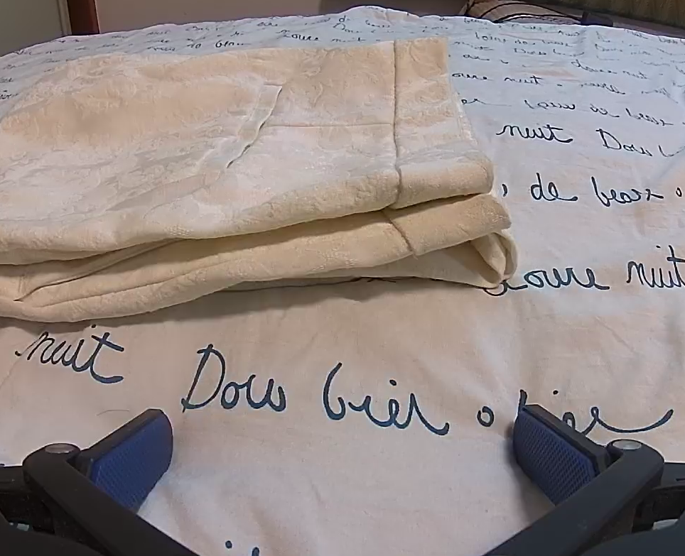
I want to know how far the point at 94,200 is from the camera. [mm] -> The point at 94,200 is at a depth of 193 mm.
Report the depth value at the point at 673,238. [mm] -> Measured from the camera, the point at 673,238 is 202 mm away.
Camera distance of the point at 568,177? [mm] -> The distance between the lens and the point at 568,177 is 248 mm.
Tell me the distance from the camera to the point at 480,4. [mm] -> The point at 480,4 lies at roughly 1200 mm from the camera.
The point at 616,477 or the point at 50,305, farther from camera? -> Of the point at 616,477 and the point at 50,305, the one sitting further away is the point at 50,305.
